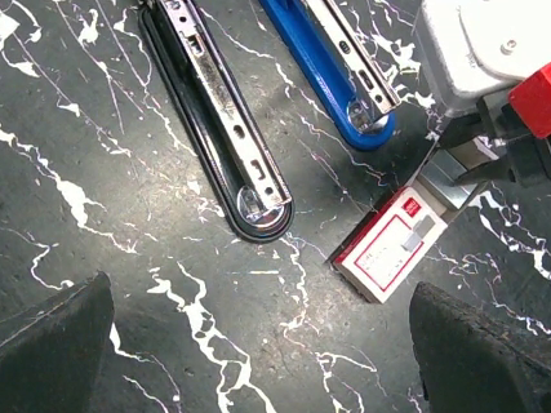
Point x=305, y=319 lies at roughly 12 inches from the camera.
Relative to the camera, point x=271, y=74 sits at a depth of 13 inches.
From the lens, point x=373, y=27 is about 14 inches away.
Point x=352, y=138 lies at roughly 13 inches from the camera.
